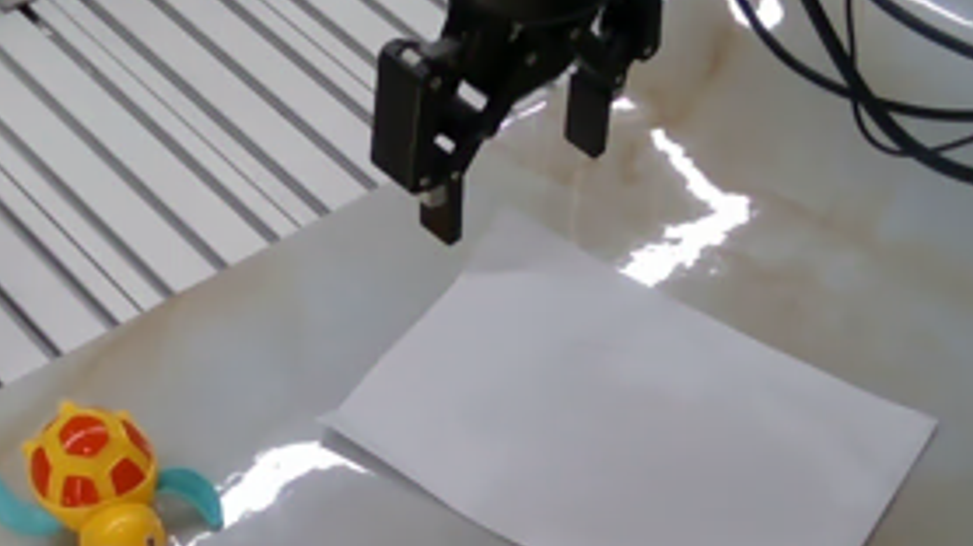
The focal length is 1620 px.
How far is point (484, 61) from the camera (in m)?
0.661
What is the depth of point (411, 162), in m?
0.668
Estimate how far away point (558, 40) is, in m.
0.685
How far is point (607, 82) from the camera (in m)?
0.728
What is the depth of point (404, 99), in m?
0.658
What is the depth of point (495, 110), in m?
0.676
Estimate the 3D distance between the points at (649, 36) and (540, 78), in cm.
6.6
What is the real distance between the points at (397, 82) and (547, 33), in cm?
7.2
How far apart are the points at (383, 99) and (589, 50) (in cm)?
9.7
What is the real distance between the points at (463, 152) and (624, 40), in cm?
10.6
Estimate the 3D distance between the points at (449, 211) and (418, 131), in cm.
5.8
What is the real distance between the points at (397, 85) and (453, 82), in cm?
4.7
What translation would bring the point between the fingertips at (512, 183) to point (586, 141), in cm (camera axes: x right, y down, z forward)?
3.5, -2.3, 1.4
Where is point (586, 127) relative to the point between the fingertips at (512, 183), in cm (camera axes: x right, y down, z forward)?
3.5, -2.8, 0.8
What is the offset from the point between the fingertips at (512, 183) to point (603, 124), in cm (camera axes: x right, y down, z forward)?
4.2, -2.7, -0.1
